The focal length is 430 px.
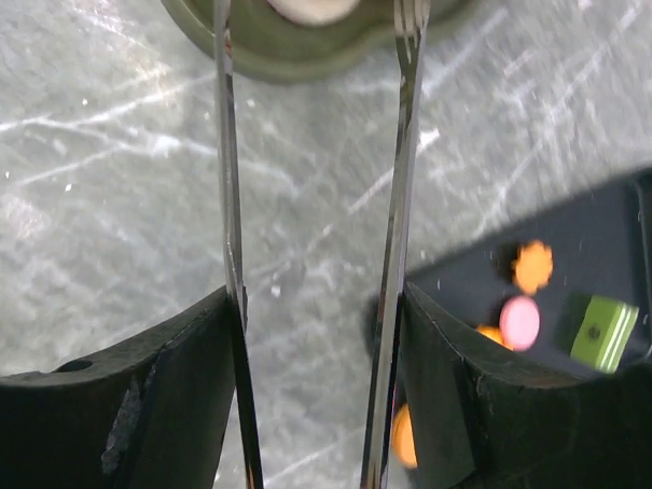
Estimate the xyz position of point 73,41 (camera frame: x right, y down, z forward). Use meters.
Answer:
(-0.141, -0.113, 0.235)

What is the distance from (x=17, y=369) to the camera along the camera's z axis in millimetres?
253

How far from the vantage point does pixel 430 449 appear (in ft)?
0.307

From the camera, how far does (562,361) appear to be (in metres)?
0.419

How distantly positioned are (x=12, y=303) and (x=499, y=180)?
0.356 metres

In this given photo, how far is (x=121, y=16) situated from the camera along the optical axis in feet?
0.791

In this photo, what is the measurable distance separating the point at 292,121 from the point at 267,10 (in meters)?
0.068

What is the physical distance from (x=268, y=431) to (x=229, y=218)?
162 millimetres

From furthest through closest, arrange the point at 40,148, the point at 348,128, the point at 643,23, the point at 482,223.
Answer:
1. the point at 643,23
2. the point at 482,223
3. the point at 348,128
4. the point at 40,148

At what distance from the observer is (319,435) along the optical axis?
0.333 m

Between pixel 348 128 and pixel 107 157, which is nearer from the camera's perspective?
pixel 107 157

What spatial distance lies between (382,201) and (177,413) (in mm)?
252

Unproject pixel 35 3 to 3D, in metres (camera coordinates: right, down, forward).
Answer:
(-0.156, -0.129, 0.227)

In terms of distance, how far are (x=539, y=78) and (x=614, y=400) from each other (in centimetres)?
38.5

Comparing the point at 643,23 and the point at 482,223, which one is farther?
the point at 643,23

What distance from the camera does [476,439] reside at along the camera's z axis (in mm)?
62

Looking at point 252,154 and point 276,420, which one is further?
point 276,420

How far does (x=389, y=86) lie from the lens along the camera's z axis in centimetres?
30.6

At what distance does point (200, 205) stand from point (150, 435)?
213mm

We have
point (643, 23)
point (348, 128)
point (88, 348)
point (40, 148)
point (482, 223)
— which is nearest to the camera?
point (40, 148)

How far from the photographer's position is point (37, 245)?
0.807 feet

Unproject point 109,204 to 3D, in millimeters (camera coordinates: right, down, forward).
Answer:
(-130, -24, 255)

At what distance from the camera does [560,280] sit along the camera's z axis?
39.9cm
